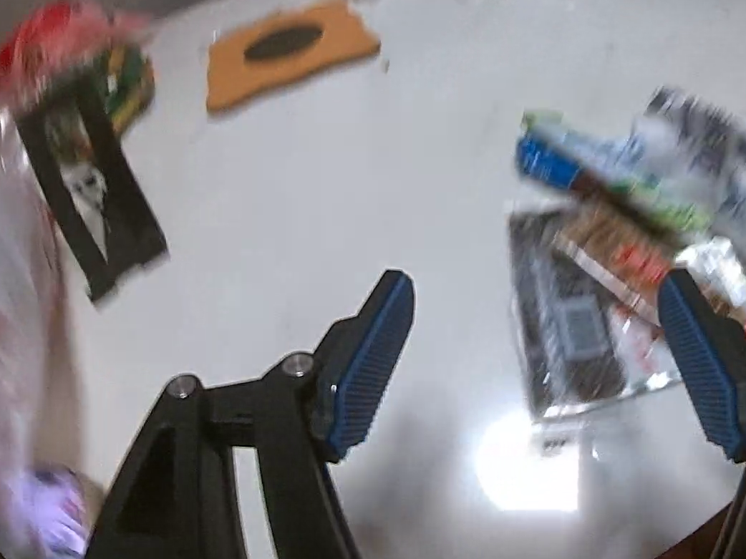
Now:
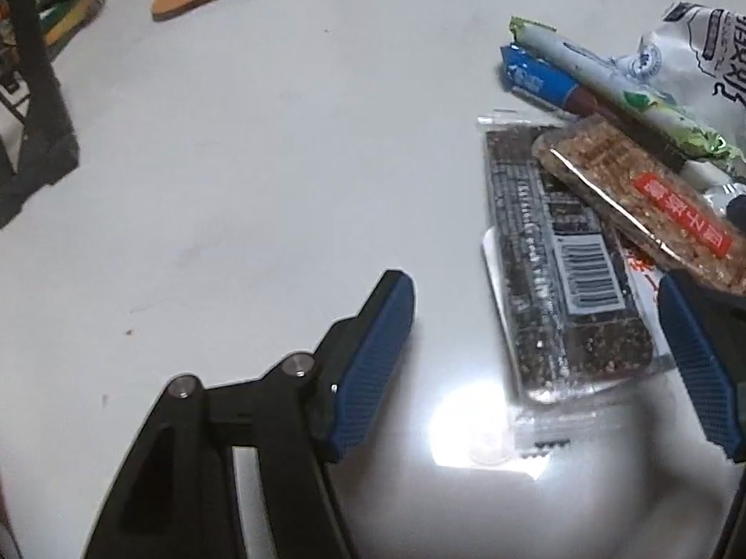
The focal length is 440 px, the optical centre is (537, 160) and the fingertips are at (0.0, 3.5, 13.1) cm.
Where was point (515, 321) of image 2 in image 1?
[531, 365]
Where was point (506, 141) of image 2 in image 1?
[524, 227]
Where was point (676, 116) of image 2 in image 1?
[653, 199]
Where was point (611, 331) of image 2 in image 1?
[597, 367]
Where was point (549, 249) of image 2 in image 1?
[555, 310]
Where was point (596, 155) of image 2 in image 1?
[592, 234]
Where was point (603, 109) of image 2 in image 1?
[600, 192]
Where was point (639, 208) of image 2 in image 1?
[623, 275]
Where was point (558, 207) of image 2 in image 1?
[562, 278]
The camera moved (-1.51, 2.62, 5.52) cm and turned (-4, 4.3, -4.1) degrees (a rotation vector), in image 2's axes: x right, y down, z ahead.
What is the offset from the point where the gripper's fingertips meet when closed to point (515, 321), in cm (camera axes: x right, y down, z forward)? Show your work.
Same point in image 1: (531, 365)
Lens distortion: large, but it mostly cancels out here
Without the rotation = (531, 365) rotated by (4, -4.3, 4.1) degrees = (485, 328)
Parallax in x = 485 - 515 = -30 px
Pixels from centre = 485 - 537 = -52 px
Depth = (focal length · move right - pixels from centre · move ahead) / parallax = (440 · (-1.51) - (-52) · 5.52) / (-30) = (-664.4 - (-287.04)) / (-30) = -377.36 / (-30) = 12.6 cm
Right of the camera ≈ -0.7 cm
Down from the camera ≈ 4.9 cm
From the fingertips = (right, down, depth) - fingertips = (-0.7, 4.9, 12.6) - (0.0, 3.5, 13.1) = (-0.7, 1.4, -0.5) cm
Between the fingers? maybe
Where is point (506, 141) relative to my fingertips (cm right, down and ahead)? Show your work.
Same point in image 1: (524, 227)
Lens distortion: small
Without the rotation = (524, 227) rotated by (4, -4.3, 4.1) degrees = (487, 194)
Parallax in y = 194 - 141 = 53 px
Pixels from centre = 194 - 160 = 34 px
Depth = (focal length · move down - pixels from centre · move ahead) / parallax = (440 · 2.62 - 34 · 5.52) / 53 = (1152.8 - 187.68) / 53 = 965.12 / 53 = 18.2 cm
Right of the camera = (x - centre x) · depth / focal length = (506 - 537) · 18.2 / 440 = -1.3 cm
Down from the camera = (y - centre y) · depth / focal length = (141 - 160) · 18.2 / 440 = -0.8 cm
From the fingertips = (right, down, depth) - fingertips = (-1.3, -0.8, 18.2) - (0.0, 3.5, 13.1) = (-1.3, -4.3, 5.1) cm
Between the fingers? no
